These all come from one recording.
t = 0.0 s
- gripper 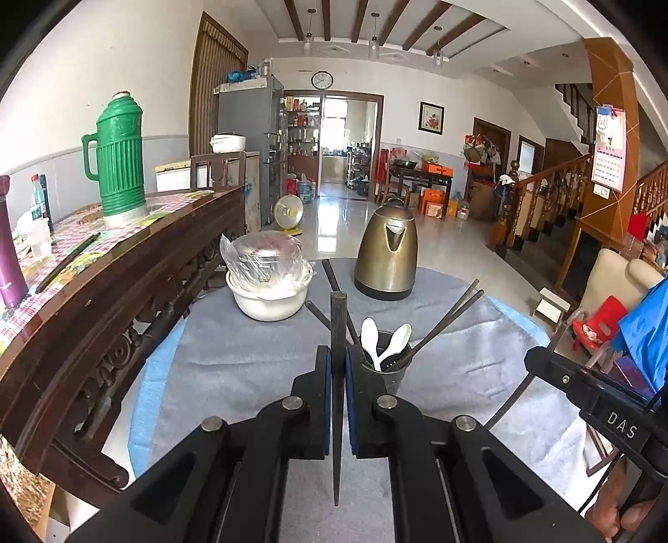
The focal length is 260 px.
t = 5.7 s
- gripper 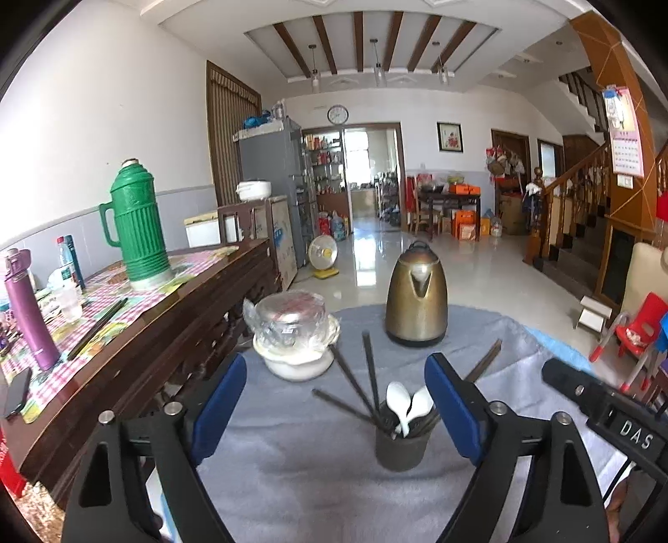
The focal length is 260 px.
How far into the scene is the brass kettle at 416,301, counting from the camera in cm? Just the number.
52.9
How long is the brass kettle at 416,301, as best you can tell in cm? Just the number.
24.1
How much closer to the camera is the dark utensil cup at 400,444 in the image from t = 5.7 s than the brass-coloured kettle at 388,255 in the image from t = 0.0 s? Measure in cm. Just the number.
30.3
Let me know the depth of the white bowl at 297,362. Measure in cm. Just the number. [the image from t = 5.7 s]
44.9
